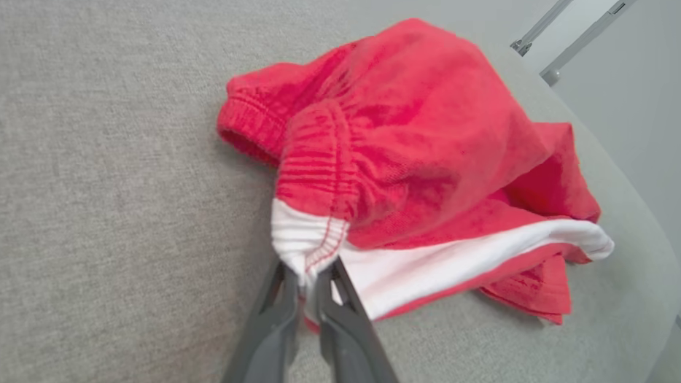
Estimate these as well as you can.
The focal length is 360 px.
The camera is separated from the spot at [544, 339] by 23 centimetres.
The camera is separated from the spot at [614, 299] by 30 centimetres.
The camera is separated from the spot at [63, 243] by 12 centimetres.
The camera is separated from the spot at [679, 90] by 87 centimetres.
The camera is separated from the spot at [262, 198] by 17 centimetres.
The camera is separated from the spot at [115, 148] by 15 centimetres.
